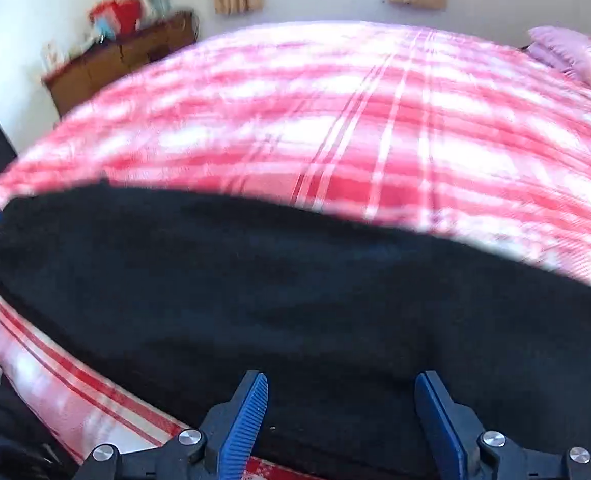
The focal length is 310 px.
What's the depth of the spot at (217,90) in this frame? The estimated depth of the spot at (217,90) from the camera is 50.5 centimetres.
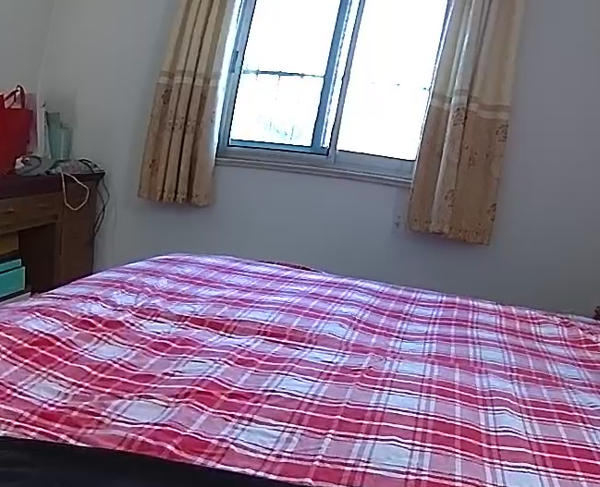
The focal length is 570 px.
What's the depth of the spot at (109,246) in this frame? The estimated depth of the spot at (109,246) from the camera is 287.1 centimetres.
